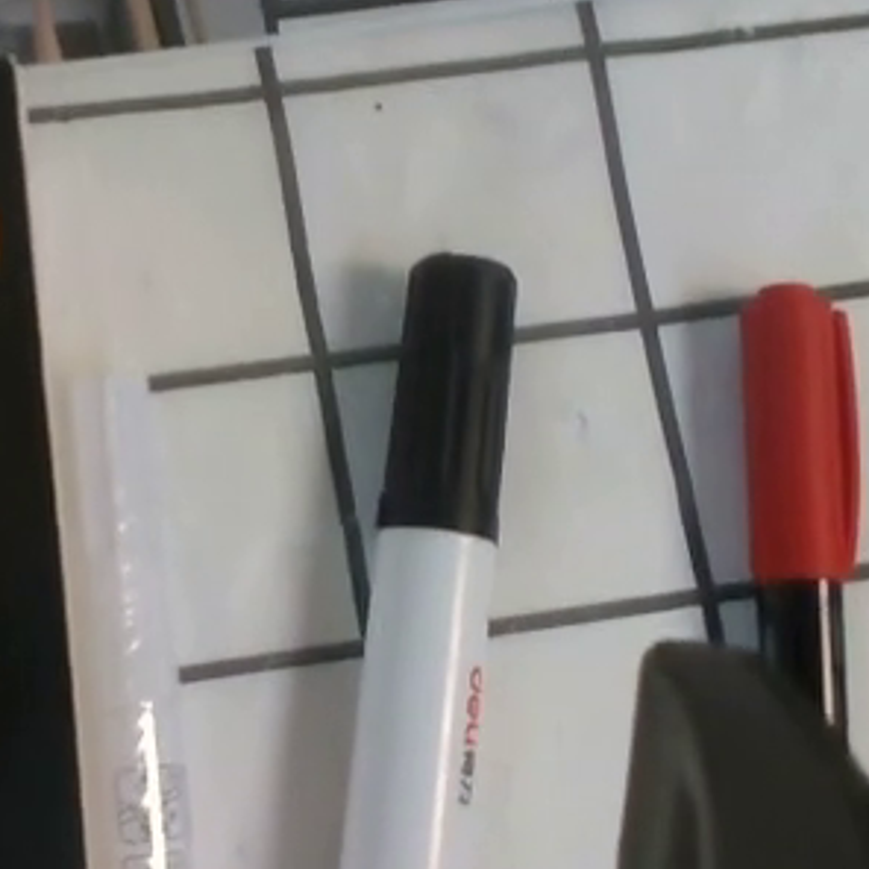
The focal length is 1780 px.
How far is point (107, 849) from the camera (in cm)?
21.9
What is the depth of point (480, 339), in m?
0.24
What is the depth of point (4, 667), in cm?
20.1
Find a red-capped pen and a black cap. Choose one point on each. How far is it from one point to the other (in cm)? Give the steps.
Red-capped pen: pixel (800, 362), depth ≈ 24.3 cm
Black cap: pixel (459, 297), depth ≈ 23.6 cm
Difference in the image plane ≈ 4.8 cm
Depth difference = 24.3 − 23.6 = 0.7 cm
Total distance = √(difference in the image plane² + depth difference²) = √(4.8² + 0.7²) = 4.9 cm
